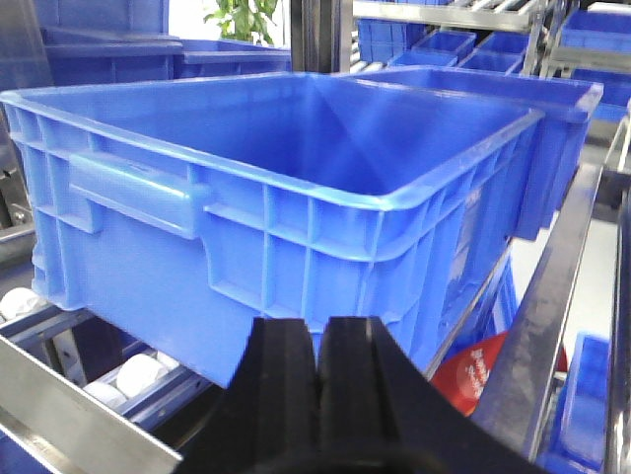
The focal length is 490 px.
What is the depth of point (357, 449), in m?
0.07
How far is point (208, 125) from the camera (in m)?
0.52
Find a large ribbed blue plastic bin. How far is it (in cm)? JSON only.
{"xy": [202, 206], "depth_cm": 26.1}
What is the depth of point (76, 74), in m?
0.65
